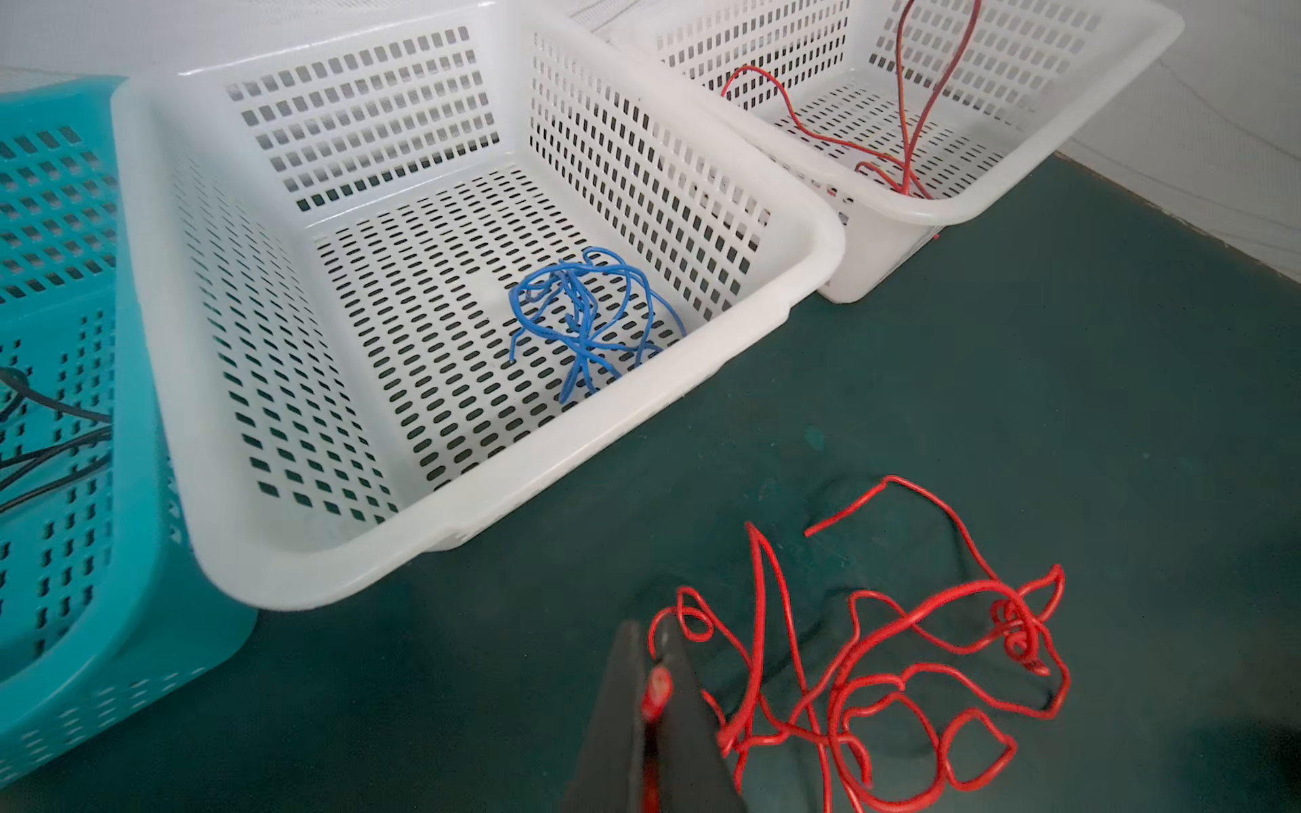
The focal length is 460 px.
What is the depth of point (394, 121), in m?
0.345
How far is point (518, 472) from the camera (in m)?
0.141
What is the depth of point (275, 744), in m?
0.192
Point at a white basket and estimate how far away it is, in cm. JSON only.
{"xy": [354, 179], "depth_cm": 34.8}
